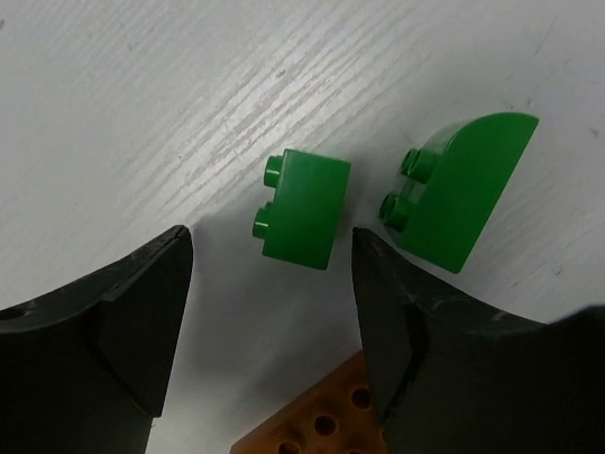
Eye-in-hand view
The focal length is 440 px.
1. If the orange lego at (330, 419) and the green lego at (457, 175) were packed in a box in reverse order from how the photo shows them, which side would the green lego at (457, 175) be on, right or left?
left
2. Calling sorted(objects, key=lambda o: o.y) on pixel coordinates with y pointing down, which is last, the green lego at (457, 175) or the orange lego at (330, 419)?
the orange lego
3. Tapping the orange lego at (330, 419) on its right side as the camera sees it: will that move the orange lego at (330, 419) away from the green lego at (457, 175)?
yes
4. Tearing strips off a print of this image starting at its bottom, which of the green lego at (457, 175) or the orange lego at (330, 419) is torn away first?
the orange lego
